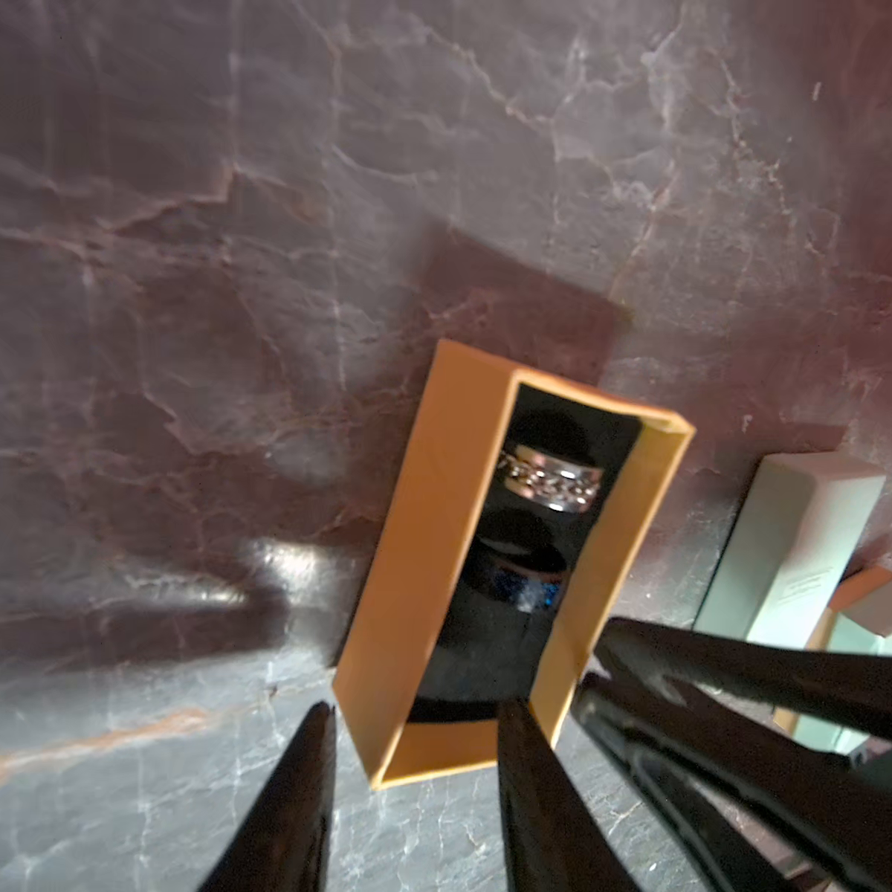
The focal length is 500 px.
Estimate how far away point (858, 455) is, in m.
0.195
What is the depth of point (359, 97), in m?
0.076
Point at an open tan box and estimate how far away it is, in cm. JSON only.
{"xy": [427, 540], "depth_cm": 9.2}
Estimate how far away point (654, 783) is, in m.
0.105
